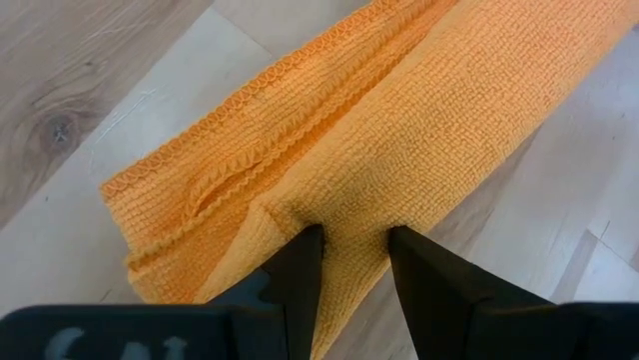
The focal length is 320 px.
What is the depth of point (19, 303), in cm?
9.5
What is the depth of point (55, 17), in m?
0.099
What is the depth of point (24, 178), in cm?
9.6
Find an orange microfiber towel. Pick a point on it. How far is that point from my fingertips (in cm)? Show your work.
Where the fingertips would meet: pixel (352, 240), depth: about 11.0 cm
Orange microfiber towel: pixel (355, 140), depth: about 9.9 cm
Ahead = object depth - fingertip depth = 9.9 - 11.0 = -1.1 cm
Right of the fingertips: about 0.0 cm
Down from the fingertips: about -3.2 cm
Straight-line distance = sqrt(ahead^2 + right^2 + down^2) = sqrt((-1.1)^2 + 0.0^2 + (-3.2)^2) = 3.4 cm
